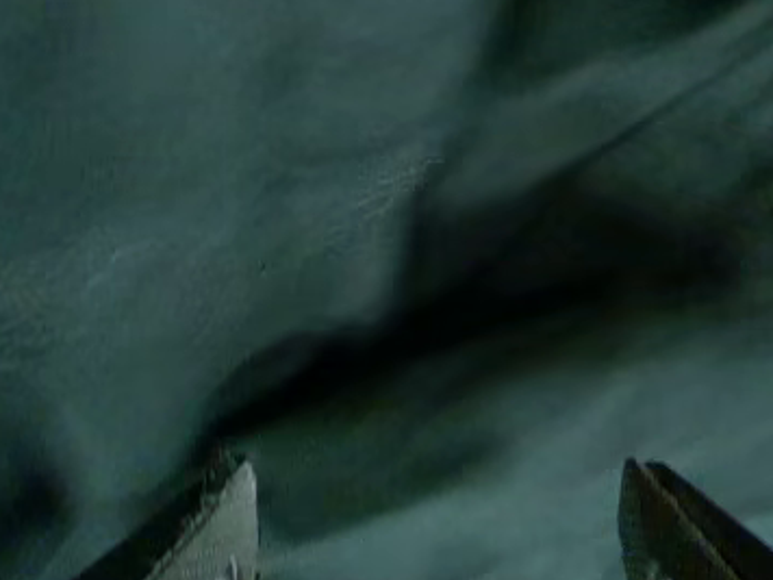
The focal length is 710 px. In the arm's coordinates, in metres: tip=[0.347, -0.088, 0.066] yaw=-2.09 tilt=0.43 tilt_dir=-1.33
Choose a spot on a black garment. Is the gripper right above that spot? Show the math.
Black garment: pixel (368, 161)
Going straight down, the gripper lands at: (356, 343)
Error right in the image ≈ 0.003 m
Error up in the image ≈ 0.042 m
Image right, in the arm's axes = (cos(yaw), sin(yaw)) = (cos(-2.09), sin(-2.09)) = (-0.496, -0.868)
Image up, in the arm's axes = (-sin(yaw), cos(yaw)) = (0.868, -0.496)
Move = error right · image right + error up · image up = 0.003 · (-0.496, -0.868) + 0.042 · (0.868, -0.496) = (0.035, -0.023) m
New position = tip + move = (0.347, -0.088) + (0.035, -0.023) = (0.382, -0.111) m
Length of the move = √(0.035² + (-0.023)²) = 0.042 m
Lined up (within 0.02 m)? 0.042 ≥ 0.02, so no
